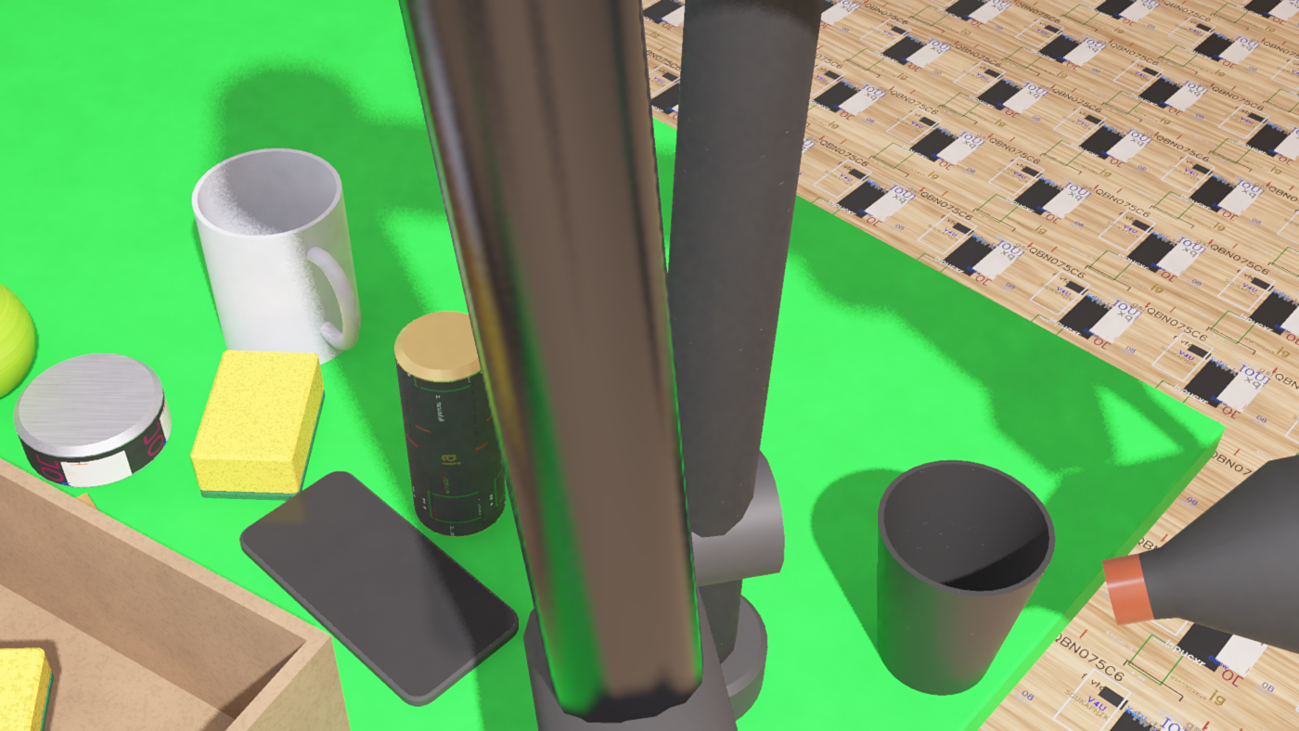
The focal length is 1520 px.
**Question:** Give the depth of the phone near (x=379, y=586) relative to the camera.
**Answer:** The distance from the camera to the phone near (x=379, y=586) is 83.7 centimeters.

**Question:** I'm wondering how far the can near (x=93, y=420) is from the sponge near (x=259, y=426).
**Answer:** The real-world distance between the sponge near (x=259, y=426) and the can near (x=93, y=420) is approximately 9.7 centimeters.

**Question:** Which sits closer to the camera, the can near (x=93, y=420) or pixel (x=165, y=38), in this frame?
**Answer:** Depth-wise, of the can near (x=93, y=420) and pixel (x=165, y=38), the nearer is the can near (x=93, y=420).

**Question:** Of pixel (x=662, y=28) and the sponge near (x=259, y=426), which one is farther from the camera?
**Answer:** Measured from the camera, the farther of the sponge near (x=259, y=426) and pixel (x=662, y=28) is pixel (x=662, y=28).

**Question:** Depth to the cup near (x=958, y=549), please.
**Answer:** Measured from the camera, the cup near (x=958, y=549) is 81.8 centimeters away.

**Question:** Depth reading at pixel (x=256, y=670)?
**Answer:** In camera coordinates, pixel (x=256, y=670) has a depth of 72.7 centimeters.

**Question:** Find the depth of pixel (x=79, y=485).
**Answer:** Relative to the camera, pixel (x=79, y=485) sits at a depth of 88.7 centimeters.

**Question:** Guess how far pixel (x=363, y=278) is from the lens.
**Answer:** Pixel (x=363, y=278) appears at a camera distance of 103.2 centimeters.

